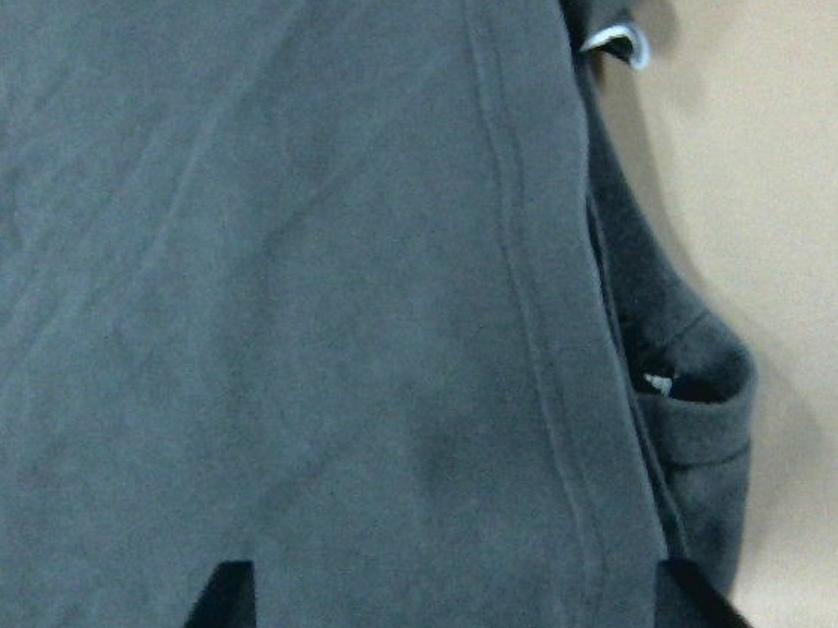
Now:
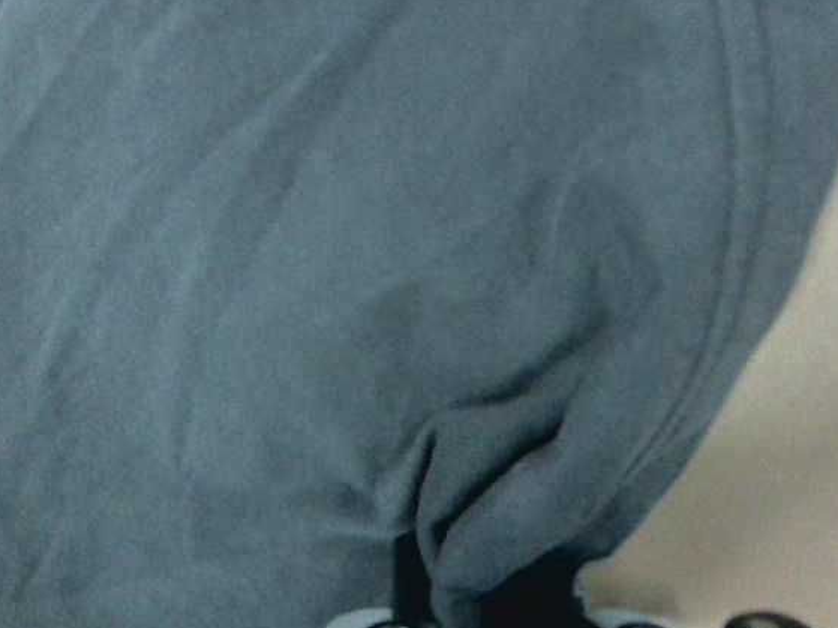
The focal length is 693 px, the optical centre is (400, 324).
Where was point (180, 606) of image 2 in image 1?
out of view
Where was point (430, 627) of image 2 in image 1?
on the gripper
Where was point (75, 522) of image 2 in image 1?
out of view
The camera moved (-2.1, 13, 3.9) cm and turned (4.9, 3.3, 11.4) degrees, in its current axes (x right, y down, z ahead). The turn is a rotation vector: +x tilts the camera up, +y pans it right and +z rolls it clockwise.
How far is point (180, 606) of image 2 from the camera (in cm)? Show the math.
Same point in image 1: out of view, so can't triangulate
Depth ≈ 17.7 cm
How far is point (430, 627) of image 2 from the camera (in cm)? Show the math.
Same point in image 1: it moves with the camera, so can't triangulate
Depth ≈ 10.7 cm
